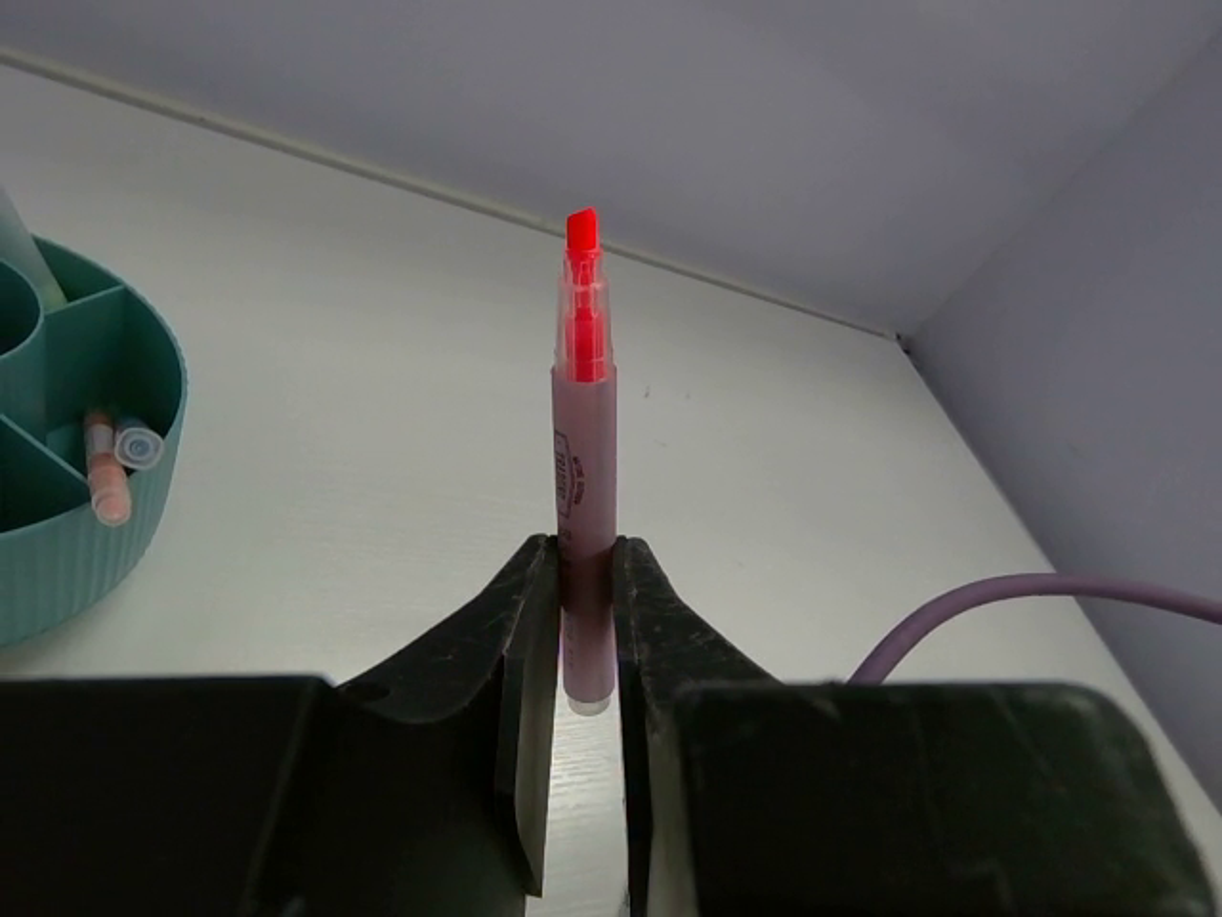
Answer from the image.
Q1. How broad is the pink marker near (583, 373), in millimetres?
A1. 10 mm

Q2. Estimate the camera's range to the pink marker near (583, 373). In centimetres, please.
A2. 12.1 cm

